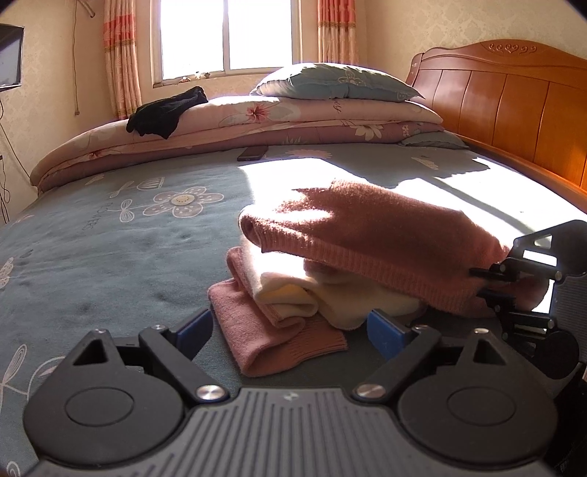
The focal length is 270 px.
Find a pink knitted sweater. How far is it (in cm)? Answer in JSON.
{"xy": [385, 235], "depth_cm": 22.2}
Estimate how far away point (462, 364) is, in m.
0.064
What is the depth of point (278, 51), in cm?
214.5
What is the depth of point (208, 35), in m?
1.914
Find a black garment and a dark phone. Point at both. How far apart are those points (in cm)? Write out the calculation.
Black garment: at (165, 114), depth ≈ 81.0 cm
Dark phone: at (252, 153), depth ≈ 87.5 cm
Difference across the image ≈ 34.9 cm
Depth difference = 87.5 - 81.0 = 6.5 cm
Straight-line distance = √(difference across the image² + depth difference²) = √(34.9² + 6.5²) = 35.5 cm
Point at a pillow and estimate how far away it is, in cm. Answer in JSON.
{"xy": [330, 81], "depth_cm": 90.6}
